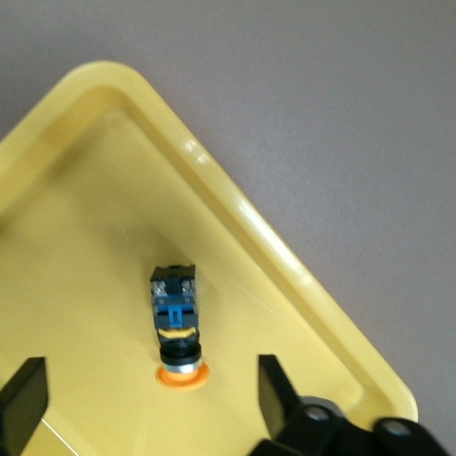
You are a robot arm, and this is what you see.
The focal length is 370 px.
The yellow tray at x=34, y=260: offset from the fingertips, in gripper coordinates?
left: 9.4 cm, then up: 2.4 cm, then forward: 11.3 cm
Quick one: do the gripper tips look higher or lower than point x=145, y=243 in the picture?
lower
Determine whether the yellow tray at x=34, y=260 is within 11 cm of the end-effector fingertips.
no
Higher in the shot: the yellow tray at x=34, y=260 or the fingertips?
the yellow tray at x=34, y=260
